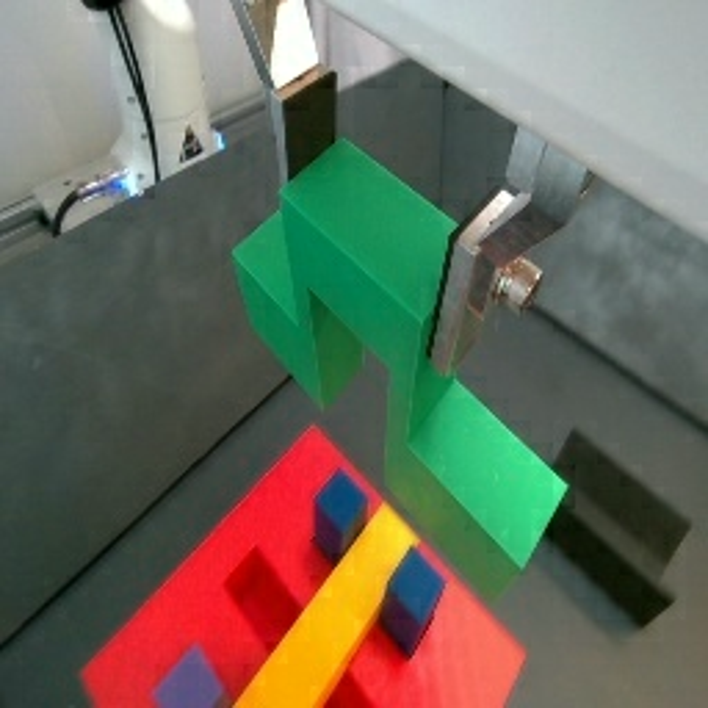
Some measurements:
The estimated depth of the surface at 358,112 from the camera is 23.1 inches.
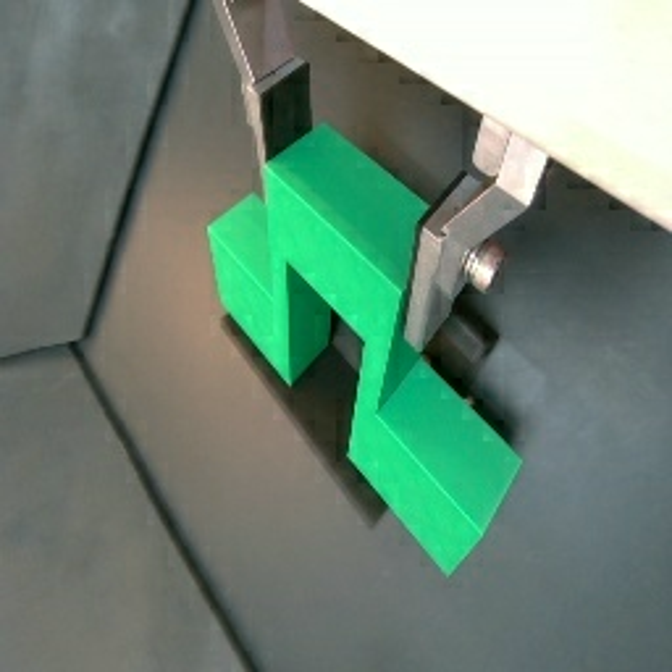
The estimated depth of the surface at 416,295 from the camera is 4.8 inches.
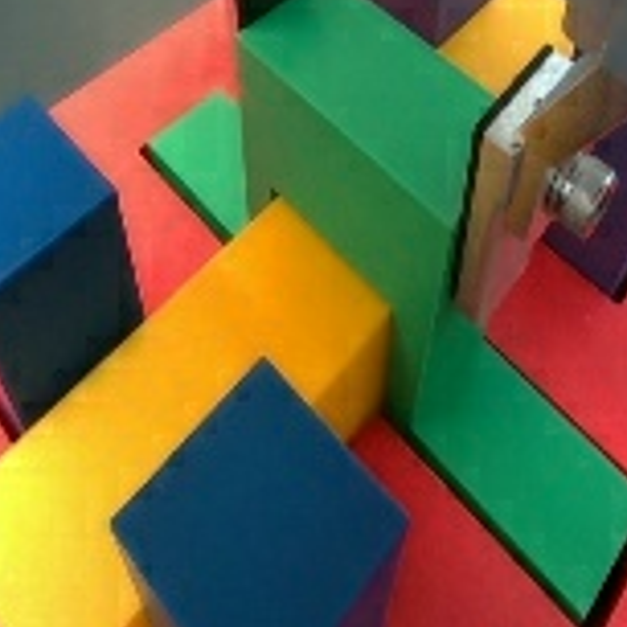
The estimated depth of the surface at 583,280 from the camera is 7.2 inches.
